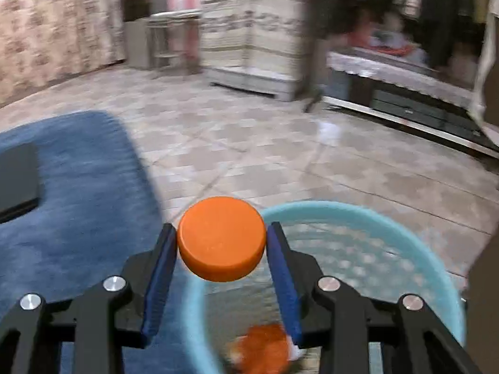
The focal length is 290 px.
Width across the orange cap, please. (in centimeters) 3.5
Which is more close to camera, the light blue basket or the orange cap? orange cap
